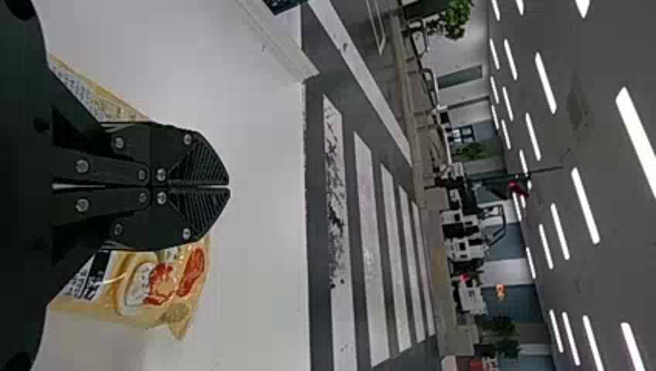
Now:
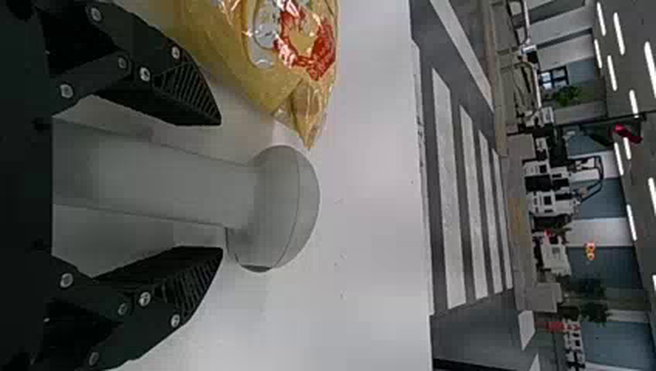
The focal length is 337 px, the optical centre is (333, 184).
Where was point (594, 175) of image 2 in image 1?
[500, 221]
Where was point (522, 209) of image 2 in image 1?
[441, 255]
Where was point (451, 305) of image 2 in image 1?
[374, 362]
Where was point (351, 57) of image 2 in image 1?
[241, 215]
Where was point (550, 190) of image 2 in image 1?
[463, 237]
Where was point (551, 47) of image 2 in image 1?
[458, 108]
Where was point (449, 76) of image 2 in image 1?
[369, 136]
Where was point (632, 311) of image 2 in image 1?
[537, 344]
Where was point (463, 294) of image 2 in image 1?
[386, 349]
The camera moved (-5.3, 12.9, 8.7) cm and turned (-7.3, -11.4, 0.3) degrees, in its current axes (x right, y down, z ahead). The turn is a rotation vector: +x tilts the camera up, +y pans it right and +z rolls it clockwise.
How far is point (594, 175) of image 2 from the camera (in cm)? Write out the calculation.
Same point in image 1: (500, 221)
Lens distortion: small
Without the rotation = (500, 221) rotated by (7.3, 11.4, -0.3) degrees = (593, 179)
Parallax in y = 179 - 175 = 4 px, too small to triangulate
Depth by eye: about 1139.5 cm
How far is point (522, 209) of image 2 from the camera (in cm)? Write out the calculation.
Same point in image 1: (441, 255)
Lens distortion: small
Without the rotation = (441, 255) rotated by (7.3, 11.4, -0.3) degrees = (518, 214)
Parallax in y = 214 - 209 = 5 px, too small to triangulate
Depth by eye: about 662.7 cm
